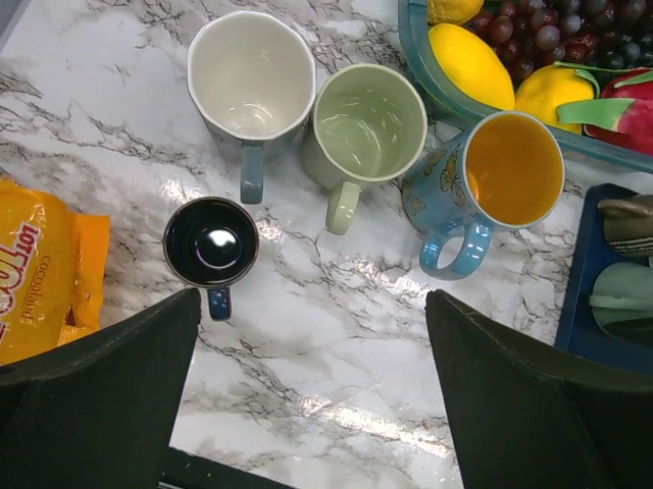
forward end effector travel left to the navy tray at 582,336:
11.7 centimetres
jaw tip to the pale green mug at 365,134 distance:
26.5 centimetres
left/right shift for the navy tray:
27.5 centimetres to the right
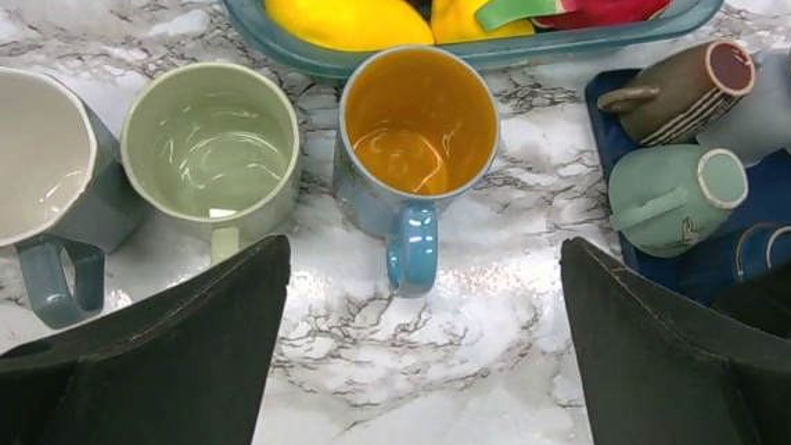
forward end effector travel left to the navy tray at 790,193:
20.6 centimetres
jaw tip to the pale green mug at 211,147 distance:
26.3 centimetres
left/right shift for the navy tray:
30.0 centimetres to the right
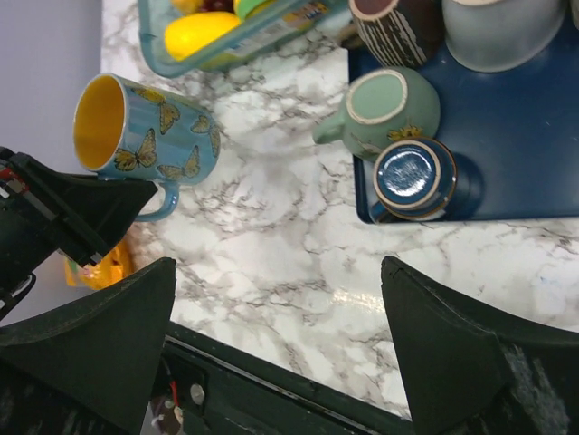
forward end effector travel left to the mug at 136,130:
16.5 centimetres
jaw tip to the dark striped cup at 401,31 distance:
22.9 centimetres
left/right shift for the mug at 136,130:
12.2 centimetres to the left
